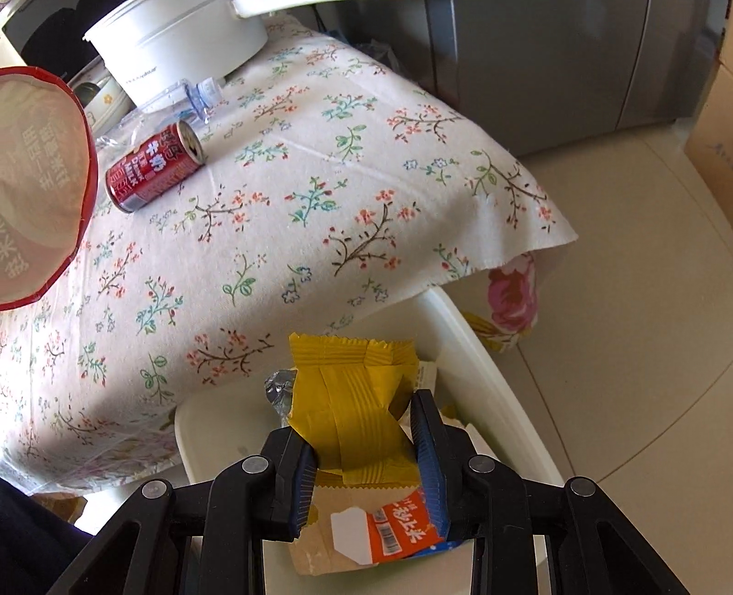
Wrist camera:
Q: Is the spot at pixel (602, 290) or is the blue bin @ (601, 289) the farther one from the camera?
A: This image doesn't seem to have a blue bin in it.
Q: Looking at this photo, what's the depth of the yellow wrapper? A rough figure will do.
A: Depth: 0.09 metres.
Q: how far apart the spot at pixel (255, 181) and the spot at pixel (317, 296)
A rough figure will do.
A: Close to 0.11 metres.
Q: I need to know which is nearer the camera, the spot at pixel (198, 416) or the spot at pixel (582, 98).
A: The nearer one is the spot at pixel (198, 416).
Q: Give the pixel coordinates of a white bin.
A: (481, 366)
